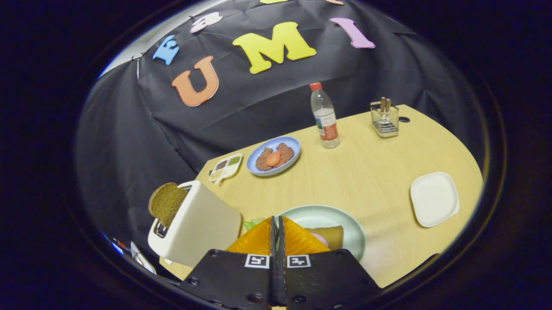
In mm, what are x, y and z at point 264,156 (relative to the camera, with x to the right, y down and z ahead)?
(-61, -7, 528)

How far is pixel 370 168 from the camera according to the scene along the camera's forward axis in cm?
29.9

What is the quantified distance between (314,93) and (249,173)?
1.255 feet

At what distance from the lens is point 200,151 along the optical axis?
0.856m

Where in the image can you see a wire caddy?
(384, 121)

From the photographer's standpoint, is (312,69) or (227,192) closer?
(227,192)

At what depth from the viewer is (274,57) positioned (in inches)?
20.45

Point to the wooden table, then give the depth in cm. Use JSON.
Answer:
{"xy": [375, 172], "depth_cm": 28.2}

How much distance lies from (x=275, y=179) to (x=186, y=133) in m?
0.745

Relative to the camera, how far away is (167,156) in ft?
2.373

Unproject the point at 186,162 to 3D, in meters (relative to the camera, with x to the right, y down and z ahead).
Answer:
(-0.694, 0.045, 0.854)

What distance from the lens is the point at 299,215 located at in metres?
0.264

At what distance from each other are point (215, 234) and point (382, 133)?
0.544 m

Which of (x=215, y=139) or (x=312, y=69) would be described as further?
(x=215, y=139)

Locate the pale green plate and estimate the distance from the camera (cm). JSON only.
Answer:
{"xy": [345, 224], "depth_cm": 20.4}

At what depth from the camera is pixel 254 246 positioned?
8.1 cm

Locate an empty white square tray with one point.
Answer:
(434, 199)

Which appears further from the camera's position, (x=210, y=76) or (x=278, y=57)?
(x=210, y=76)

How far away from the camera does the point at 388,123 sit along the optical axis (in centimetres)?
33.8

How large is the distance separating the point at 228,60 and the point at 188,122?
50.6 cm

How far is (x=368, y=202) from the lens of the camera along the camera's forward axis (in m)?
0.232

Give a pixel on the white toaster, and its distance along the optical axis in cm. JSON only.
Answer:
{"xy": [196, 224], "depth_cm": 18.3}

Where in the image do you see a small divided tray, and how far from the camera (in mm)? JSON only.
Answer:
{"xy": [226, 168], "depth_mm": 572}
